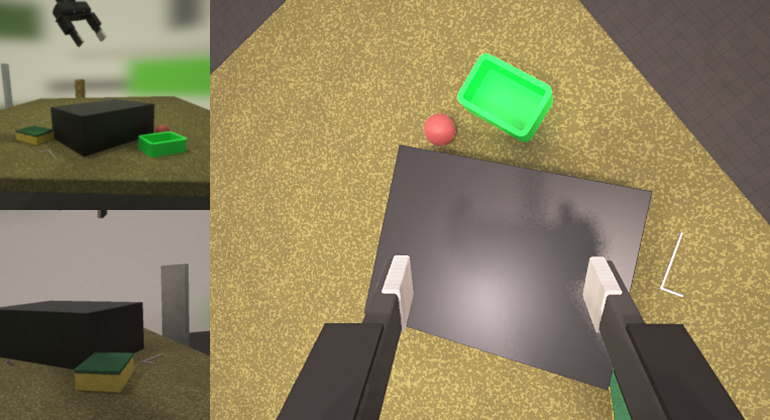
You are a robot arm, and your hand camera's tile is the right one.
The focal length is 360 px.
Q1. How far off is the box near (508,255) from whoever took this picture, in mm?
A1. Around 347mm.

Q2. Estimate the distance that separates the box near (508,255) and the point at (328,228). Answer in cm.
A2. The distance is about 29.5cm.

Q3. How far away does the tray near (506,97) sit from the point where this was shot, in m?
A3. Maybe 0.451m.

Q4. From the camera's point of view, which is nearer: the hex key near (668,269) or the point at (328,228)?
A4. The hex key near (668,269) is in front.

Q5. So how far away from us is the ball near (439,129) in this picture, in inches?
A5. 17.0in or so.

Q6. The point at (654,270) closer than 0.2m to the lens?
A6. no

